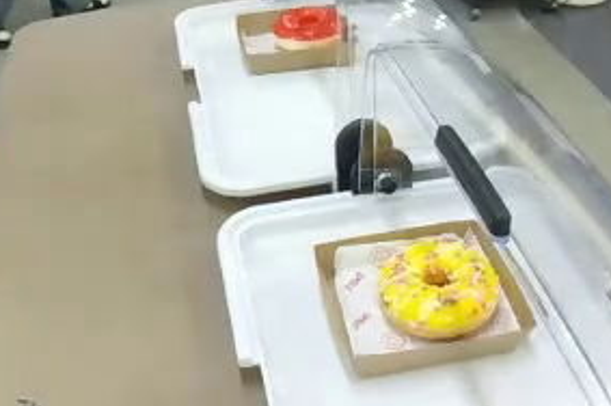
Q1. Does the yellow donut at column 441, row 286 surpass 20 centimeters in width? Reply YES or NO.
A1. NO

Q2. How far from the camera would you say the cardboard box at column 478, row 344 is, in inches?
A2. 21.6 inches, roughly.

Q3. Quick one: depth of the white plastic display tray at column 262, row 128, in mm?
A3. It's roughly 838 millimeters from the lens.

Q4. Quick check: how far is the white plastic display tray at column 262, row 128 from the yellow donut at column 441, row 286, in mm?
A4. Best guess: 322 millimeters.

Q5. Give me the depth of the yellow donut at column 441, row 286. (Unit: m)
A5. Roughly 0.580 meters.

